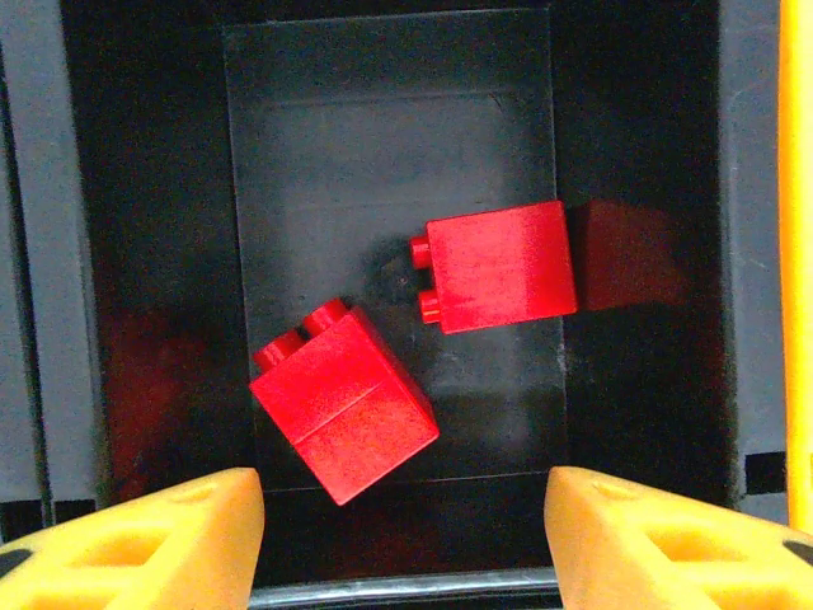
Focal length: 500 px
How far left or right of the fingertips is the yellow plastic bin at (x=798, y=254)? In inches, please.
2.4 in right.
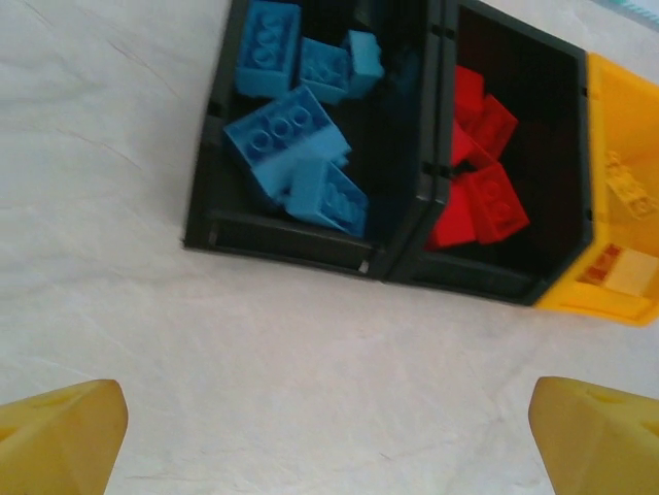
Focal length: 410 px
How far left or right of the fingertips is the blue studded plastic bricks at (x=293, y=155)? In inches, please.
0.7 in left.
